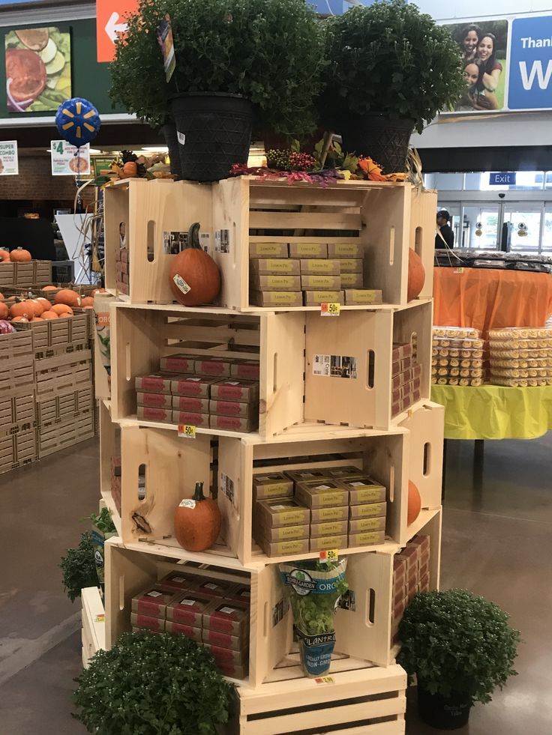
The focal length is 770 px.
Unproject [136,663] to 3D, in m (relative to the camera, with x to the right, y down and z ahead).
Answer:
(-0.44, 0.93, 2.40)

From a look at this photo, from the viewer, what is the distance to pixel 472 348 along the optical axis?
17.1 ft

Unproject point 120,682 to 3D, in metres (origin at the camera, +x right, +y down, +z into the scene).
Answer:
(-0.48, 0.97, 2.36)

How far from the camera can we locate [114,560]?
2707 millimetres

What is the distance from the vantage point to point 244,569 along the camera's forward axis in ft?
8.16

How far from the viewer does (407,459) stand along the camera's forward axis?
8.82ft

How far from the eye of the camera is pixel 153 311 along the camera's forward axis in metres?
2.84

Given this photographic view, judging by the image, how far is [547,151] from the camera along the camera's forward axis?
770cm

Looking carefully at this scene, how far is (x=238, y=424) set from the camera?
100 inches

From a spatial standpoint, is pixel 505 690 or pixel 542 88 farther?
pixel 542 88

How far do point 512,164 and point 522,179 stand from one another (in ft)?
5.89

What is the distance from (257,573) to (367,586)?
1.47ft

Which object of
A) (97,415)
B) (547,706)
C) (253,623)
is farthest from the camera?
(97,415)

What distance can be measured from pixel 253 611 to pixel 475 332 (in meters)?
3.36

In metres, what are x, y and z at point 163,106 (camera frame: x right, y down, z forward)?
(-0.38, -0.89, 2.60)

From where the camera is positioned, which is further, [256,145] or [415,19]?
[256,145]

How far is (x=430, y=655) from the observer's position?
2.68m

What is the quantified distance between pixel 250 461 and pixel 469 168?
20.8 ft

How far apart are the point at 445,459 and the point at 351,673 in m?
3.57

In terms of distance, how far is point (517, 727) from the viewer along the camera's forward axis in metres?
2.83

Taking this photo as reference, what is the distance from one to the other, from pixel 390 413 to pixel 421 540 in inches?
30.2

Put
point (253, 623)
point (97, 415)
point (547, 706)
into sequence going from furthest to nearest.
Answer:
point (97, 415) > point (547, 706) > point (253, 623)
